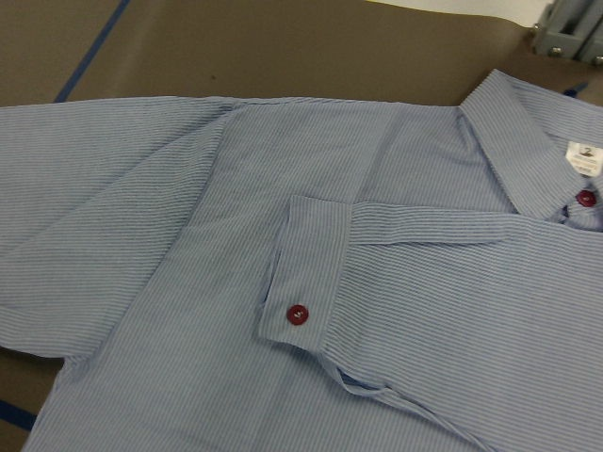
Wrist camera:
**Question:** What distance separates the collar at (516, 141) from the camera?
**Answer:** Roughly 31.3 cm.

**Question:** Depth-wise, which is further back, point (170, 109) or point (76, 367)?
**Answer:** Point (170, 109) is further away.

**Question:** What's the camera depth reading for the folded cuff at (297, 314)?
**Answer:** The depth is 28.3 cm.

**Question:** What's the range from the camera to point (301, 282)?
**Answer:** Roughly 29.2 cm.

